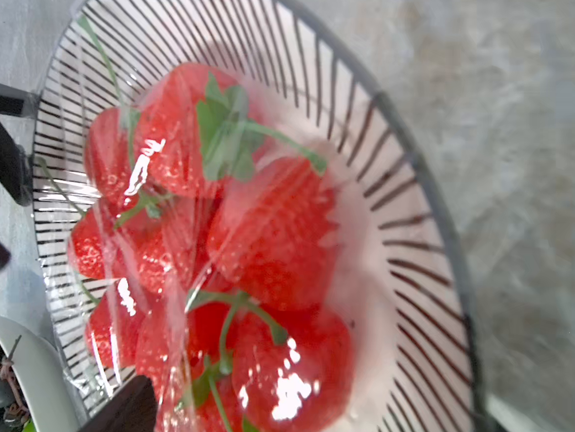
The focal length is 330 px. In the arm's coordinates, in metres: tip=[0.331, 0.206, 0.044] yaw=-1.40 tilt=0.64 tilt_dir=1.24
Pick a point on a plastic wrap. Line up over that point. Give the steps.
Plastic wrap: pixel (254, 270)
Spot straight below the gripper: (300, 392)
Offset right in the picture ≈ -0.015 m
Offset up in the picture ≈ 0.032 m
Picture right, in the arm's axes = (cos(yaw), sin(yaw)) = (cos(-1.40), sin(-1.40)) = (0.170, -0.985)
Picture up, in the arm's axes = (-sin(yaw), cos(yaw)) = (0.985, 0.170)
Move = offset right × picture right + offset up × picture up = -0.015 × (0.170, -0.985) + 0.032 × (0.985, 0.170) = (0.029, 0.020) m
Goal = tip + move = (0.331, 0.206) + (0.029, 0.020) = (0.360, 0.226) m
Distance to move = √(0.029² + 0.020²) = 0.035 m
Lined up before the move (within 0.02 m)? 0.035 ≥ 0.02, so no
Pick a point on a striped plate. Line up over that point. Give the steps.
Striped plate: pixel (136, 15)
Spot straight below the gripper: (300, 392)
Offset right in the picture ≈ -0.108 m
Offset up in the picture ≈ 0.120 m
Picture right, in the arm's axes = (cos(yaw), sin(yaw)) = (cos(-1.40), sin(-1.40)) = (0.170, -0.985)
Picture up, in the arm's axes = (-sin(yaw), cos(yaw)) = (0.985, 0.170)
Move = offset right × picture right + offset up × picture up = -0.108 × (0.170, -0.985) + 0.120 × (0.985, 0.170) = (0.100, 0.127) m
Goal = tip + move = (0.331, 0.206) + (0.100, 0.127) = (0.431, 0.333) m
Distance to move = √(0.100² + 0.127²) = 0.162 m
Lined up before the move (within 0.02 m)? 0.162 ≥ 0.02, so no
